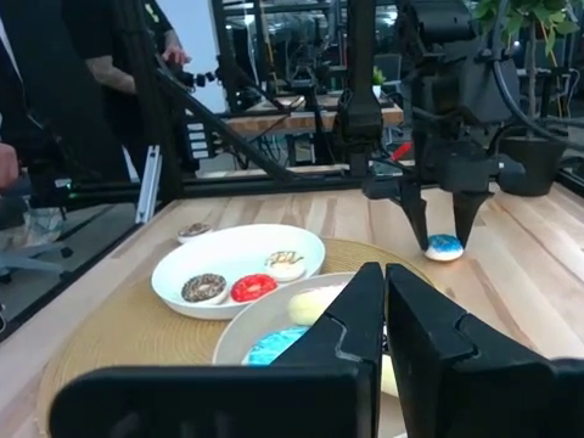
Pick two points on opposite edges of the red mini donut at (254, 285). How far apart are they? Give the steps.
True span ≈ 4.5 cm
Opposite edges: (231, 297), (271, 277)
Apparent span = √((271 - 231)² + (297 - 277)²) = 45 px
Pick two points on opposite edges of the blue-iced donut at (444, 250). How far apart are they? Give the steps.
True span ≈ 4.0 cm
Opposite edges: (428, 248), (462, 248)
Apparent span = 462 - 428 = 34 px
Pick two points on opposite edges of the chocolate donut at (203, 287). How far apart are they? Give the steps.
True span ≈ 4.5 cm
Opposite edges: (182, 293), (226, 282)
Apparent span = √((226 - 182)² + (293 - 282)²) = 45 px
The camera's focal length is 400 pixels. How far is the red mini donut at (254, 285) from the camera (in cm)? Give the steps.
Distance = focal length · true span / apparent span = 400 · 4.5 / 45 = 40.0 cm
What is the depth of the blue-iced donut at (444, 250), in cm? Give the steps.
Distance = focal length · true span / apparent span = 400 · 4.0 / 34 = 47.1 cm
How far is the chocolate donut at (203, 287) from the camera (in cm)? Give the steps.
Distance = focal length · true span / apparent span = 400 · 4.5 / 45 = 40.0 cm
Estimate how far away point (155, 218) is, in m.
0.677
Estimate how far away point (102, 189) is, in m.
0.768
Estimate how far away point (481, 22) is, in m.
0.577
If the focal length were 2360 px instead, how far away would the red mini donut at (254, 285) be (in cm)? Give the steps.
Distance = focal length · true span / apparent span = 2360 · 4.5 / 45 = 236.0 cm
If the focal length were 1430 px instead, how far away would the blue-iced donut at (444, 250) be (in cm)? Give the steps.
Distance = focal length · true span / apparent span = 1430 · 4.0 / 34 = 168.2 cm
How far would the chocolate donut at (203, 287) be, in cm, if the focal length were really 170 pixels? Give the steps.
Distance = focal length · true span / apparent span = 170 · 4.5 / 45 = 17.0 cm
